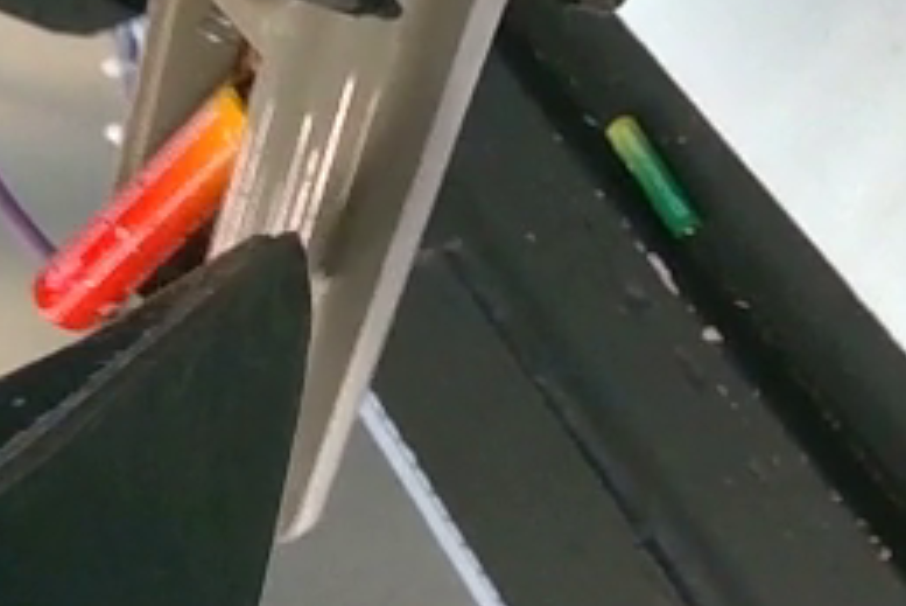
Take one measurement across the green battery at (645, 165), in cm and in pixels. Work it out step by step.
True size ≈ 4.4 cm
Edges: (615, 120), (690, 233)
Apparent size = √((690 − 615)² + (233 − 120)²) = 136 px
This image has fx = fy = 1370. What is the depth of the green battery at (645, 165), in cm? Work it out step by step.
Depth = focal length × true size / apparent size = 1370 × 4.4 / 136 = 44.3 cm
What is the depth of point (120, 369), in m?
0.103
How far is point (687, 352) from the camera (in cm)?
41.0
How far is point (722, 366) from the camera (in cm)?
40.4
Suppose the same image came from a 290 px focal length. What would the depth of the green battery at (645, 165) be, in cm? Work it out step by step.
Depth = focal length × true size / apparent size = 290 × 4.4 / 136 = 9.4 cm
